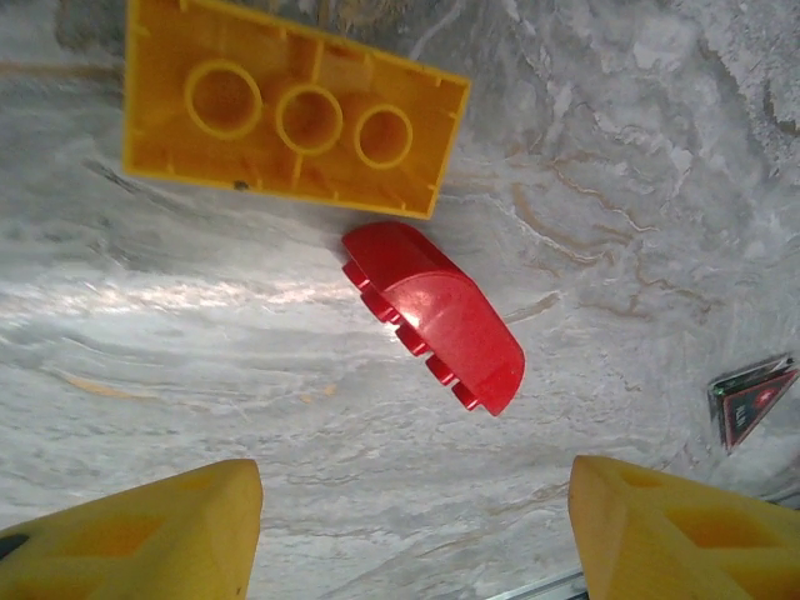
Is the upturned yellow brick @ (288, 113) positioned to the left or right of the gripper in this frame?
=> Left
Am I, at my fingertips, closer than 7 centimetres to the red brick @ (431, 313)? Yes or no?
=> Yes
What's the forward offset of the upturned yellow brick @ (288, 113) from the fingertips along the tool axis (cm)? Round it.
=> 4 centimetres
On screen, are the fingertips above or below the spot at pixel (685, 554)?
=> Above
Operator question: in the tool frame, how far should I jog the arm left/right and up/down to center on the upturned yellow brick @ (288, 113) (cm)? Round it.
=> Left 3 centimetres, then up 6 centimetres
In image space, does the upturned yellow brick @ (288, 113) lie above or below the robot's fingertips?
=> Above
